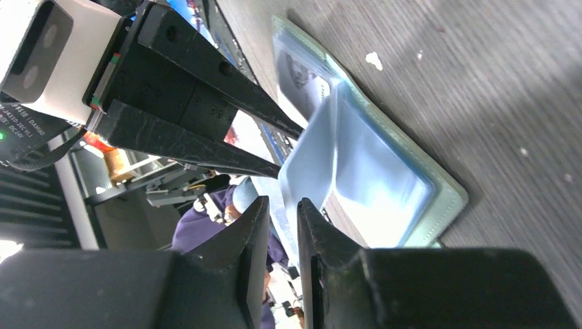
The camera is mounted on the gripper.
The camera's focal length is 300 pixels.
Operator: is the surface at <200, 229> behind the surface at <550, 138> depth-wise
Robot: Yes.
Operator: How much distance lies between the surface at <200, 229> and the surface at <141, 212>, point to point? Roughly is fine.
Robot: Roughly 317 centimeters.
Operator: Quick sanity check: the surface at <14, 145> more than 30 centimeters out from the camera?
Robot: No.
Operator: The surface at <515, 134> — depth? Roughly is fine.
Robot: 8 centimeters or so.
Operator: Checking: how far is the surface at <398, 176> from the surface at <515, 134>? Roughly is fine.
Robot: roughly 5 centimeters
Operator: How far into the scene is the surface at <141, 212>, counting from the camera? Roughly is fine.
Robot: Approximately 401 centimeters.
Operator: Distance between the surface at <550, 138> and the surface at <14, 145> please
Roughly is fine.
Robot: Roughly 26 centimeters.
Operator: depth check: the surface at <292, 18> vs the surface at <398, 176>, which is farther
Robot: the surface at <292, 18>
